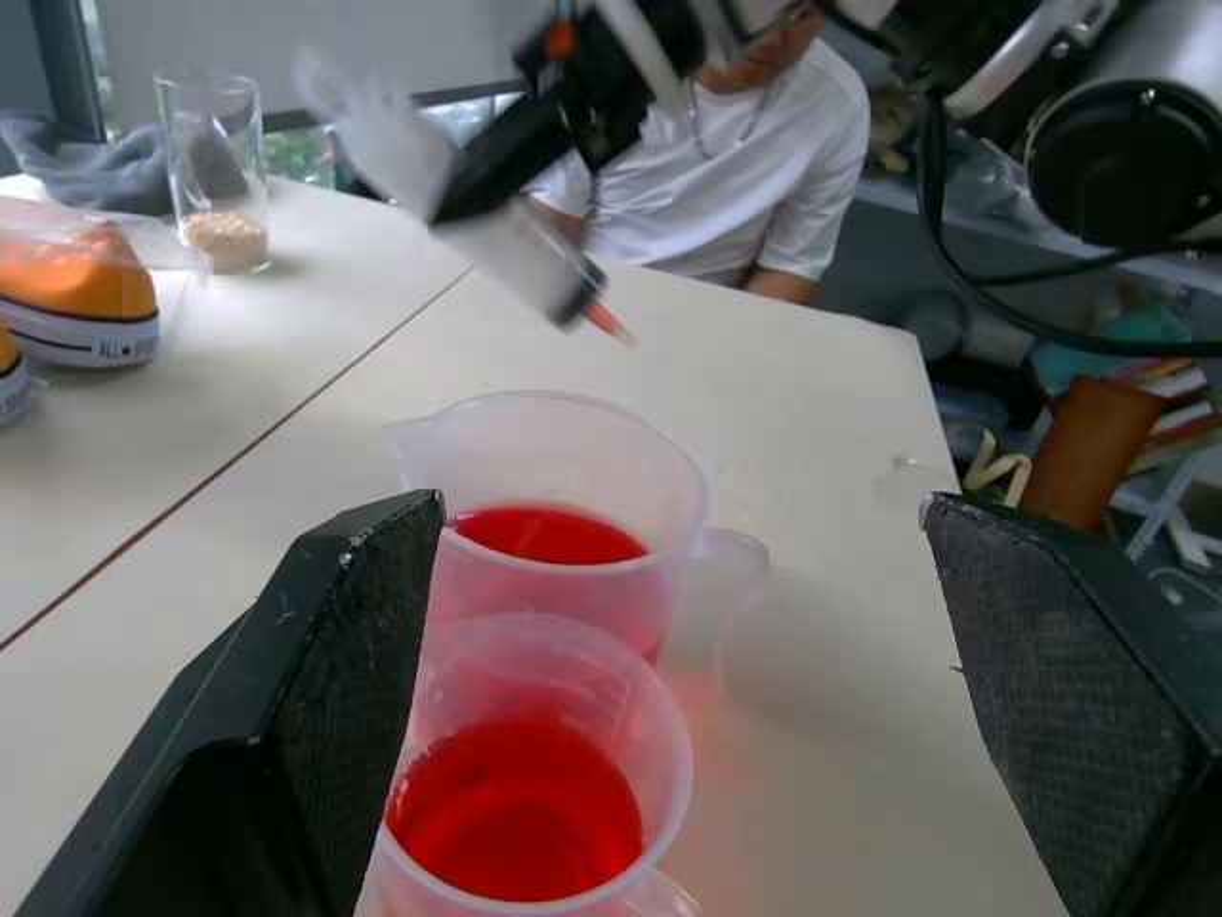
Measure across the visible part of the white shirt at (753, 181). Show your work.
True span ≈ 37.7 cm
Edge pixels: (585, 241), (868, 142)
Apparent span = √((868 - 585)² + (241 - 142)²) = 300 px
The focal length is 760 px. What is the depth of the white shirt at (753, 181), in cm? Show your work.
Depth = focal length × true span / apparent span = 760 × 37.7 / 300 = 95.5 cm
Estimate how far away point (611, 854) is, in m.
0.206
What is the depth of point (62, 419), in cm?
36.9
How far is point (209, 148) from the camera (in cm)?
50.1
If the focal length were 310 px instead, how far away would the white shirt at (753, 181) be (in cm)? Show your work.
Depth = focal length × true span / apparent span = 310 × 37.7 / 300 = 39.0 cm
